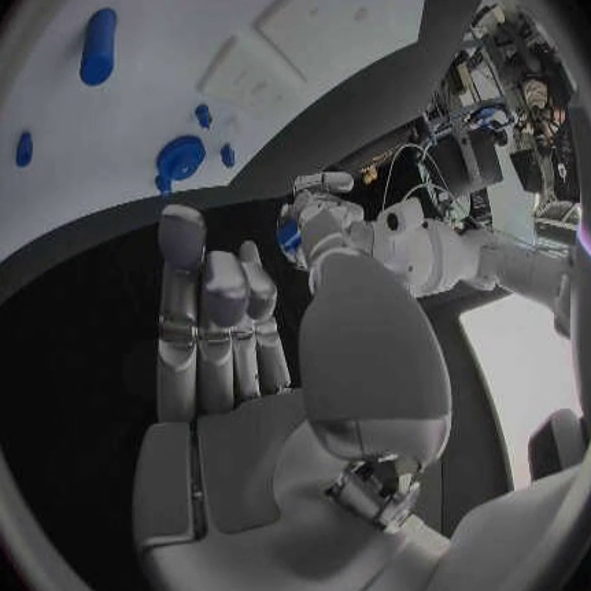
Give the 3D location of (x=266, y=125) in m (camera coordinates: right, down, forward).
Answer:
(-0.042, -0.199, 0.223)

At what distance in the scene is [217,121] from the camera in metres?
0.16

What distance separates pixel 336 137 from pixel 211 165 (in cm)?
32.7

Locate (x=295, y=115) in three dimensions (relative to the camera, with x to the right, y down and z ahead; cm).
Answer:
(0.1, -22.1, 23.0)

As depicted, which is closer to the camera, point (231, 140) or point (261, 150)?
point (231, 140)

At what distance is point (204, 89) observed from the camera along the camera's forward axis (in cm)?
10.9

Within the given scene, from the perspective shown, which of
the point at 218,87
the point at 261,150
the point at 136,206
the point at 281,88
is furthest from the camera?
the point at 261,150

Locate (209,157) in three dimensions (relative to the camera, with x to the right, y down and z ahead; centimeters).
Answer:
(-12.4, -15.9, 21.8)

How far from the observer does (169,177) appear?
0.18 m

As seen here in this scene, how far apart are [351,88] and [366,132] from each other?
10.40 inches

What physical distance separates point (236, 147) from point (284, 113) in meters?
0.08

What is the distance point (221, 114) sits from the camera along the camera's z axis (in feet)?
0.52

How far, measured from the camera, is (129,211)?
20.5 cm

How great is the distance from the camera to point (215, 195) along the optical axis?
0.37 metres

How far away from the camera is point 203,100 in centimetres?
12.5

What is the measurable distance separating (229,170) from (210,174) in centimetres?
4.1

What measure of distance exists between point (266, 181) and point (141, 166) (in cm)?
37.0

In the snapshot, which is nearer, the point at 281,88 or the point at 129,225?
the point at 281,88

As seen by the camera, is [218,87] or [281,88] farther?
[281,88]

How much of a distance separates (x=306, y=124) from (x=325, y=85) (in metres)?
0.10

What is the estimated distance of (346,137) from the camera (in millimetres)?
420

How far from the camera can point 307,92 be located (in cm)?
18.5

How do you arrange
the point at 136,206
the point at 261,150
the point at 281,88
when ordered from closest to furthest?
the point at 281,88, the point at 136,206, the point at 261,150
